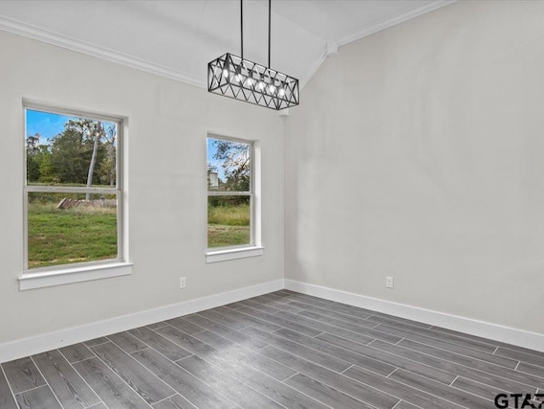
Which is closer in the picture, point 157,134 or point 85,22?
point 85,22

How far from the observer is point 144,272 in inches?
144

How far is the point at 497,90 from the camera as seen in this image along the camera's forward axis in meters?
3.18

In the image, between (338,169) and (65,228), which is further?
(338,169)

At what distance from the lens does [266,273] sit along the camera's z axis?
4863 mm

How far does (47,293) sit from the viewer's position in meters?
3.01

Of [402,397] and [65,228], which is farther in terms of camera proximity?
[65,228]

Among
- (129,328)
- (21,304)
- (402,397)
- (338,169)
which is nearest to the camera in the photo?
(402,397)

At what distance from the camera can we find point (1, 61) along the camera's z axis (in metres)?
2.79

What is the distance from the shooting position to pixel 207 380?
2.52m

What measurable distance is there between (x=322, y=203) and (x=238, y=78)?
7.74ft

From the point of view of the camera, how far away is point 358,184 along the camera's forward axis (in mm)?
4198

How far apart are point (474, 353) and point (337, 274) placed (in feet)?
5.76

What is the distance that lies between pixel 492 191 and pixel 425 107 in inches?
40.6

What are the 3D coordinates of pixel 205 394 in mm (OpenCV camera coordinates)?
(-436, 1233, 2349)

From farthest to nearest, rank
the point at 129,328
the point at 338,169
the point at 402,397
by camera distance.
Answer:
the point at 338,169
the point at 129,328
the point at 402,397

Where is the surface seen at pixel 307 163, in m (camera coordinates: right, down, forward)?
(0.47, -0.54, 4.76)

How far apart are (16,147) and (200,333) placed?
2.21 meters

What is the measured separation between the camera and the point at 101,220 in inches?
138

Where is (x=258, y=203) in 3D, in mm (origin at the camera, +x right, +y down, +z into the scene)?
(-178, -13, 4804)

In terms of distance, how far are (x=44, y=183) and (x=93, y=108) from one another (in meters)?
0.79

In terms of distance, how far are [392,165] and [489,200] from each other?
993mm

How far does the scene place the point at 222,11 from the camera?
11.2ft
